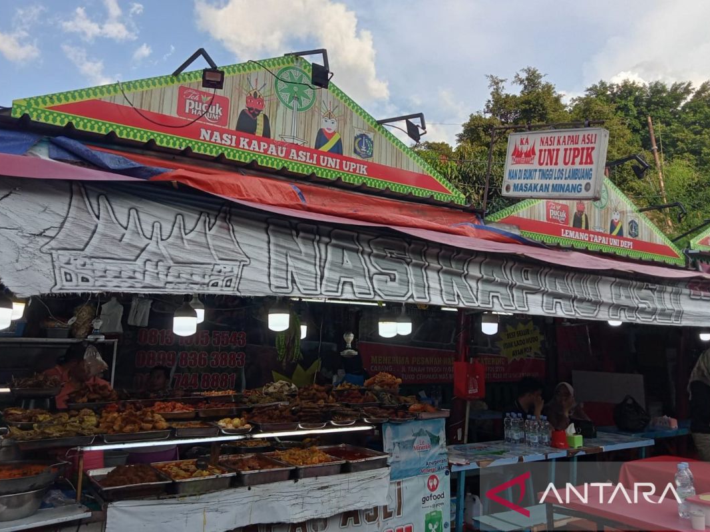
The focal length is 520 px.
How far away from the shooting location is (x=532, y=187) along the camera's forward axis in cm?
951

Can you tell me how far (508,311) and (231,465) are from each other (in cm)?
307

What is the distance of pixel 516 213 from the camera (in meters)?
11.2

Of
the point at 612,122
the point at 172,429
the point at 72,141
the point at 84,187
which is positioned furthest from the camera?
the point at 612,122

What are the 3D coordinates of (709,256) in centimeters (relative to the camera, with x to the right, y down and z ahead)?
(1052, -29, 1545)

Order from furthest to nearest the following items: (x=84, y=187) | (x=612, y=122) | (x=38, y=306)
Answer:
1. (x=612, y=122)
2. (x=38, y=306)
3. (x=84, y=187)

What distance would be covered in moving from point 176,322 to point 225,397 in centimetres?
176

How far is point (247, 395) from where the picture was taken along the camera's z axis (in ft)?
25.3

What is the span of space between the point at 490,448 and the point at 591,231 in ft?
23.8

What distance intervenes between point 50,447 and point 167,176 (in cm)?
288

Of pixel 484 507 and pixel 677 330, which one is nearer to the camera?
pixel 484 507

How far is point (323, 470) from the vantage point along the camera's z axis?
17.0 feet

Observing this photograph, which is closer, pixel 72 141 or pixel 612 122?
pixel 72 141

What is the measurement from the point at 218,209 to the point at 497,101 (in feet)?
80.2

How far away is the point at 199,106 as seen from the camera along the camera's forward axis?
7.66 m

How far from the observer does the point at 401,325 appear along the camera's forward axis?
295 inches

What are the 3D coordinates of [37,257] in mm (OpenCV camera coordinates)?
(-1739, -46, 2877)

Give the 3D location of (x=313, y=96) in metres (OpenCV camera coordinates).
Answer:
(-0.70, -2.84, 8.75)

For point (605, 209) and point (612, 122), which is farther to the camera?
point (612, 122)

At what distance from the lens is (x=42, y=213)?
3.00 m

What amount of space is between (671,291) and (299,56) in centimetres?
658

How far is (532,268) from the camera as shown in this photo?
541cm

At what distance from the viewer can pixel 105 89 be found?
6.89 metres
